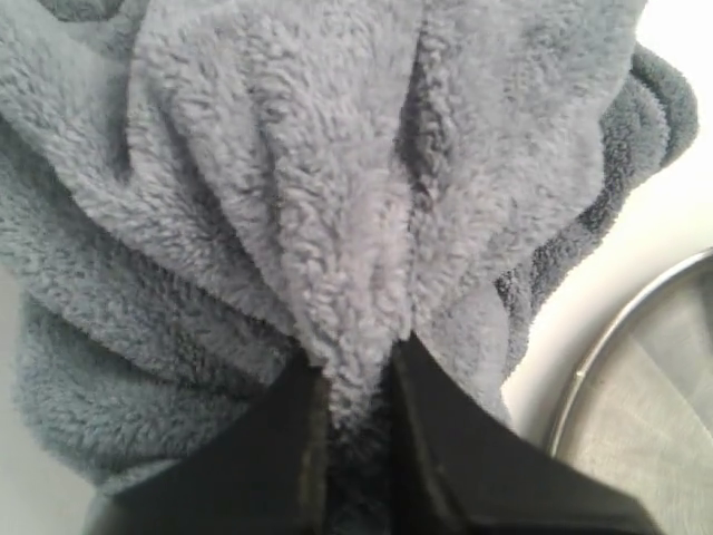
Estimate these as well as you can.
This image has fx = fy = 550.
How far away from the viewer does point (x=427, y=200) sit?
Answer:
123 mm
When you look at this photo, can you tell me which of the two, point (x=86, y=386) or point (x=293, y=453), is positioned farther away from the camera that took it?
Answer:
point (x=86, y=386)
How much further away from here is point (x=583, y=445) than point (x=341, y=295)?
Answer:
143 mm
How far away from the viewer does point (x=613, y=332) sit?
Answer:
245 mm
